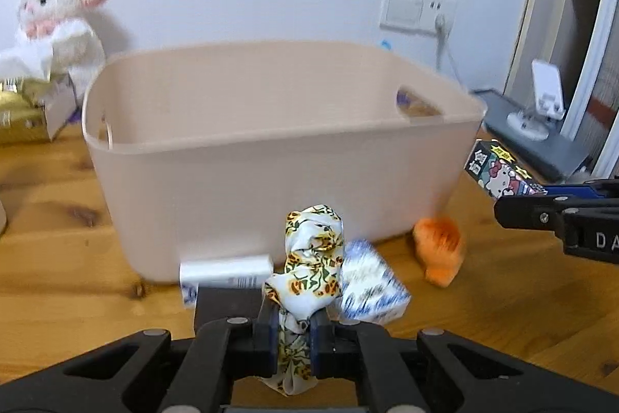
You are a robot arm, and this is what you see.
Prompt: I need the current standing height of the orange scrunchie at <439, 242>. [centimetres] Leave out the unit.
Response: 2.7

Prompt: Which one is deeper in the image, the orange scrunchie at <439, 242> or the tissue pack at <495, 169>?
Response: orange scrunchie

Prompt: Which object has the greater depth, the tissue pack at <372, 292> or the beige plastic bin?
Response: tissue pack

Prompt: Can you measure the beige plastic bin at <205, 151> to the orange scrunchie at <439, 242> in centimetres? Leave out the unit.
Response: 19.3

